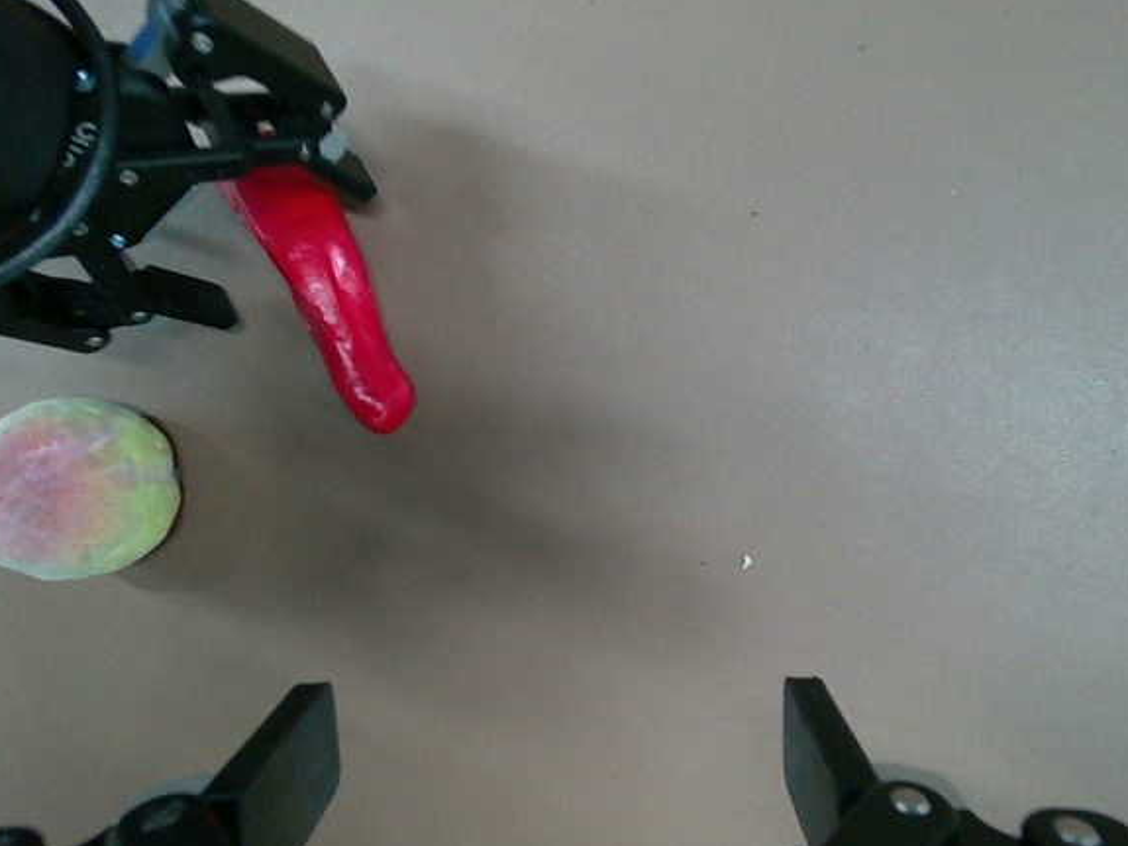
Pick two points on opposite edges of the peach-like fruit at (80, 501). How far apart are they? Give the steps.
Actual span ≈ 7.4 cm
Edge pixels: (80, 399), (80, 578)
Span in pixels = 578 - 399 = 179 px
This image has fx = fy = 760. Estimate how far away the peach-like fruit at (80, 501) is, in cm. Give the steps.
Depth = focal length · actual span / span in pixels = 760 · 7.4 / 179 = 31.4 cm
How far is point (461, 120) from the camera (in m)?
0.33
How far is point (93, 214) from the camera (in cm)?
23.7
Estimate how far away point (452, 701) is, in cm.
32.9
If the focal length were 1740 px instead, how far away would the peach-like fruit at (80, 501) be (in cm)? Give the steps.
Depth = focal length · actual span / span in pixels = 1740 · 7.4 / 179 = 71.9 cm
